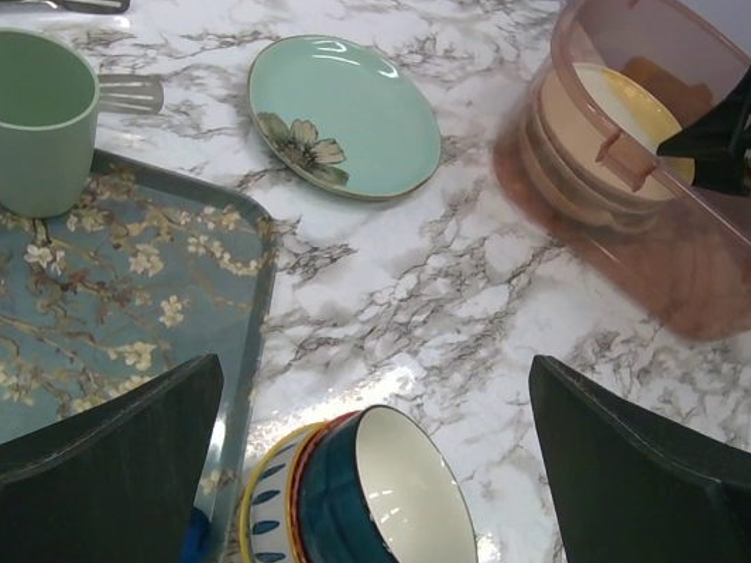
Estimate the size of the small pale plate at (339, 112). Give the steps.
Physical span ≈ 19.7 cm
Edge pixels: (271, 45), (414, 188)
Apparent span = sqrt((414 - 271)^2 + (188 - 45)^2) = 202 px
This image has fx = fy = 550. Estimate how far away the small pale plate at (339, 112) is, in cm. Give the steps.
Distance = focal length * physical span / apparent span = 550 * 19.7 / 202 = 53.6 cm
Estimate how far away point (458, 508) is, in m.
0.341
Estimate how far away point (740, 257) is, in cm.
49.9
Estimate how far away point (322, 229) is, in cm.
49.4
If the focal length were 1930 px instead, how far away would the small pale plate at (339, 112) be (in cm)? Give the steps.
Distance = focal length * physical span / apparent span = 1930 * 19.7 / 202 = 188.2 cm
